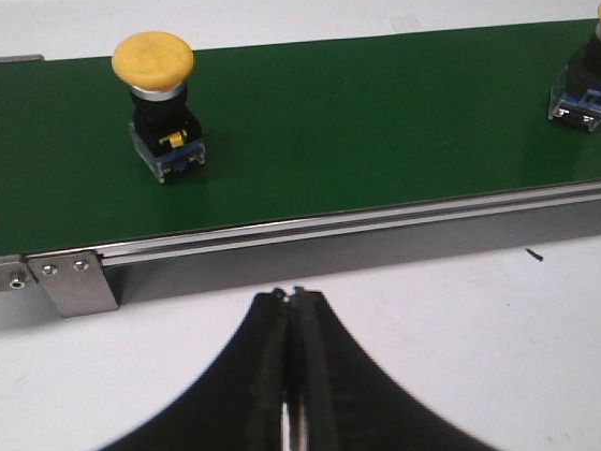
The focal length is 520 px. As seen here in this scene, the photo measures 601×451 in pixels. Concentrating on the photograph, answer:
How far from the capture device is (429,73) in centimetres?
36.6

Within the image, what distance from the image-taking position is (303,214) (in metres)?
0.29

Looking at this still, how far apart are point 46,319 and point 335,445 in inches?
11.80

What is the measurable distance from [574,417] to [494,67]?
231 mm

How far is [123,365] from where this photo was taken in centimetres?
30.8

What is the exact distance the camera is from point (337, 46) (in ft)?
1.23

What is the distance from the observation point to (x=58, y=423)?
0.943ft

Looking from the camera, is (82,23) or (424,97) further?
(82,23)

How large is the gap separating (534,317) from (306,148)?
182 millimetres

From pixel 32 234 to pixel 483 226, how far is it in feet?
0.96

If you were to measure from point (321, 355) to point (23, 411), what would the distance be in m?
0.27

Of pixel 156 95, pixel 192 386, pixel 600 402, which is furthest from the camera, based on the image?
pixel 600 402

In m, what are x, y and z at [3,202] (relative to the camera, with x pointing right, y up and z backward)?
(-0.160, 0.012, -0.282)

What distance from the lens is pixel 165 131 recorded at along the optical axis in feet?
0.89

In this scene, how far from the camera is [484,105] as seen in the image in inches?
13.83

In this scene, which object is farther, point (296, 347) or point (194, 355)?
point (194, 355)

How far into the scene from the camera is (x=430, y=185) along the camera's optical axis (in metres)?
0.31

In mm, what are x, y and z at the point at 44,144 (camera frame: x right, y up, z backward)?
(-151, 48, -307)

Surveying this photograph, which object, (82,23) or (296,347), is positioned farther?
(82,23)

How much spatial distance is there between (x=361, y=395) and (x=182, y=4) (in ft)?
1.64

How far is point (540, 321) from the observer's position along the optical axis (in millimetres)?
344

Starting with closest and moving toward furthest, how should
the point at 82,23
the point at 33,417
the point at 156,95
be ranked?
the point at 156,95 < the point at 33,417 < the point at 82,23

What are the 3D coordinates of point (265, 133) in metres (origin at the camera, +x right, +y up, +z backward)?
(-0.022, 0.057, -0.324)
